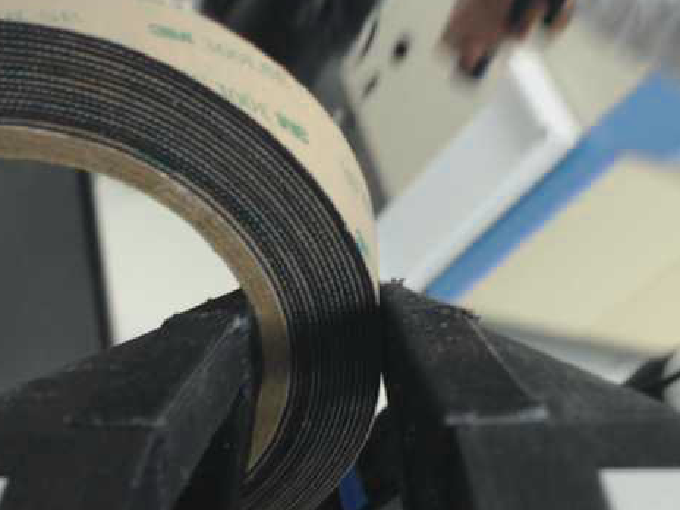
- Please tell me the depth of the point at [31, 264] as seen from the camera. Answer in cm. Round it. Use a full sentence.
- The point at [31, 264] sits 58 cm from the camera.
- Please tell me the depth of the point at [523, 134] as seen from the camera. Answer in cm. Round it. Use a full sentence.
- The point at [523, 134] sits 168 cm from the camera.
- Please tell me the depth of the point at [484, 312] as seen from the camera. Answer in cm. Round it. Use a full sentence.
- The point at [484, 312] sits 205 cm from the camera.
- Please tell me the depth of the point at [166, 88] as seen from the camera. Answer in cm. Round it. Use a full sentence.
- The point at [166, 88] sits 13 cm from the camera.
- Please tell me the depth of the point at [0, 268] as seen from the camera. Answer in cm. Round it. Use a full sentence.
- The point at [0, 268] sits 56 cm from the camera.
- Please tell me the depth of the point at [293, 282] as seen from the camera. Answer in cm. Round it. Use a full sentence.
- The point at [293, 282] sits 14 cm from the camera.
